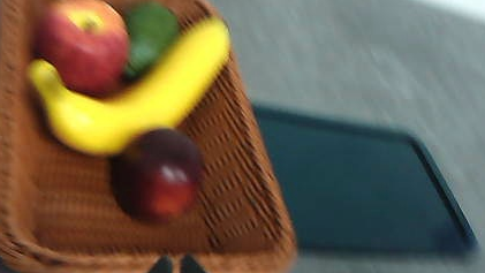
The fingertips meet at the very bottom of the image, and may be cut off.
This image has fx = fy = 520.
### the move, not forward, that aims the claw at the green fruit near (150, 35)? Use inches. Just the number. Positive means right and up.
-0.9, 0.3

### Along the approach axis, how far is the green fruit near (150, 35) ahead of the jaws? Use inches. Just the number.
12.8

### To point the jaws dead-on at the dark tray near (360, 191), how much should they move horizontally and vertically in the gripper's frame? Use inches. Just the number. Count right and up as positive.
6.9, -5.8

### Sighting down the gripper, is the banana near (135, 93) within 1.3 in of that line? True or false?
false

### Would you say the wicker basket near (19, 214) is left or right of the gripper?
left

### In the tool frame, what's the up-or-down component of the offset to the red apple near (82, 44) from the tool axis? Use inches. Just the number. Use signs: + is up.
0.4

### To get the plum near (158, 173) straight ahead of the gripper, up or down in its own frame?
down

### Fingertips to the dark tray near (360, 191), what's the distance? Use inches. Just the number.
16.6

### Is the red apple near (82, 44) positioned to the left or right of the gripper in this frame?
left

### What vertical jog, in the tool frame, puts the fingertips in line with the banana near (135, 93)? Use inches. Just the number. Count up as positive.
-1.2

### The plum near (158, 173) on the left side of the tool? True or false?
true

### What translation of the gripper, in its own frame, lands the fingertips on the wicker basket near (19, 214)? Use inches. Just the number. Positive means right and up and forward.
-3.5, -2.6, 6.1

